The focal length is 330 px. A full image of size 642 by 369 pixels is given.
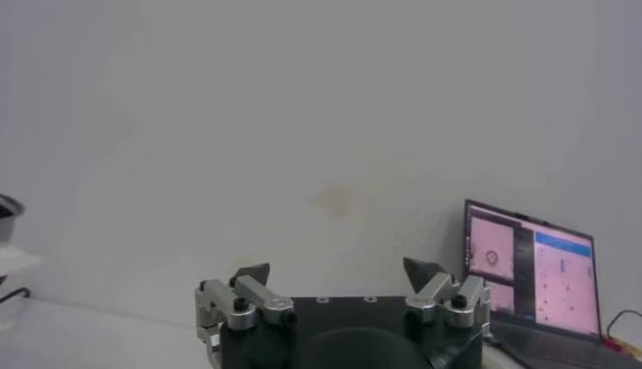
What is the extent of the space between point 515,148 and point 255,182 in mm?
605

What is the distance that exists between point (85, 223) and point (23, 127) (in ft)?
0.66

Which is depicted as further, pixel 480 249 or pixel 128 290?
pixel 480 249

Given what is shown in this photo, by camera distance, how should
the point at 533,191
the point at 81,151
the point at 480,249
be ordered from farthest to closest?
the point at 533,191 > the point at 480,249 > the point at 81,151

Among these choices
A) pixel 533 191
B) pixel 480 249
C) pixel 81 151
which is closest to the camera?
pixel 81 151

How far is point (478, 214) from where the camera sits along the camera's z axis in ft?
2.38

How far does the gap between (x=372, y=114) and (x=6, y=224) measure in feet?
1.99

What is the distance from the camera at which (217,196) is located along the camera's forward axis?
65.8 centimetres

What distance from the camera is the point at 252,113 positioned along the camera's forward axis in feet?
2.18

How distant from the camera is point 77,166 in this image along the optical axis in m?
0.61

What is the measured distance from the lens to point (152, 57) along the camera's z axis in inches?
24.96

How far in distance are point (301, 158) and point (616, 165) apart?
2.624 feet

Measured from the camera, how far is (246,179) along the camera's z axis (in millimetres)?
667

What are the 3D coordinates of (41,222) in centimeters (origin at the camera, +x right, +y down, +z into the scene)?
(-51.9, 5.8, 60.1)

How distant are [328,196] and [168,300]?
0.38m

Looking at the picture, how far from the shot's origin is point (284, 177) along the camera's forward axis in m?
0.68

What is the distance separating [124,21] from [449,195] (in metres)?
0.76

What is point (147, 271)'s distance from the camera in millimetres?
638

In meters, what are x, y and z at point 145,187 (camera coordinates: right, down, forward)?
(-0.342, -0.007, 0.633)

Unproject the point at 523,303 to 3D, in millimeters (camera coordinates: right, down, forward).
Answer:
(420, 237, 689)

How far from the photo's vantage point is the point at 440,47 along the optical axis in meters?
0.73

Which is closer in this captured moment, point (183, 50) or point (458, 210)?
point (183, 50)

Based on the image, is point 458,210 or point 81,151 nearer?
point 81,151
